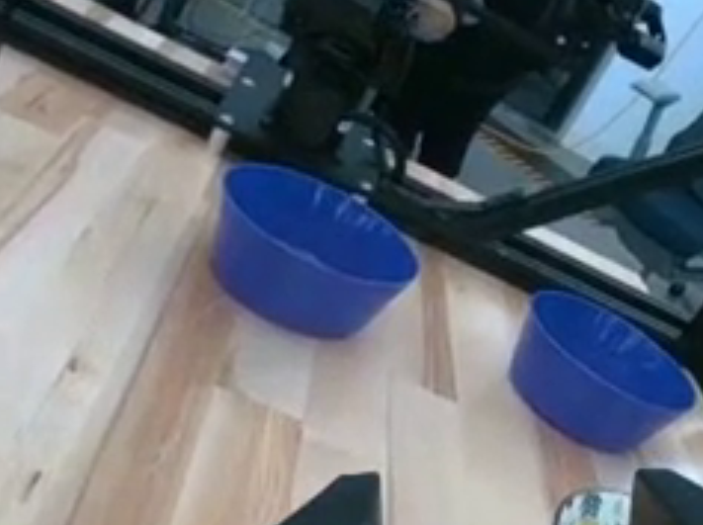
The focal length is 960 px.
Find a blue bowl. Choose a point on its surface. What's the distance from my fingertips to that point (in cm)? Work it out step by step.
Where the fingertips would meet: at (517, 522), depth: about 11.0 cm
Blue bowl: at (571, 375), depth: about 56.4 cm
Forward = object depth - fingertip depth = 56.4 - 11.0 = 45.4 cm
Right of the fingertips: about 7.4 cm
Down from the fingertips: about -0.7 cm
Distance = sqrt(forward^2 + right^2 + down^2) = sqrt(45.4^2 + 7.4^2 + (-0.7)^2) = 46.0 cm
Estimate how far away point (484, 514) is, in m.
0.462
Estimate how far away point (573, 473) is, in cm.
54.3
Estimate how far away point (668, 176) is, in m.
0.708
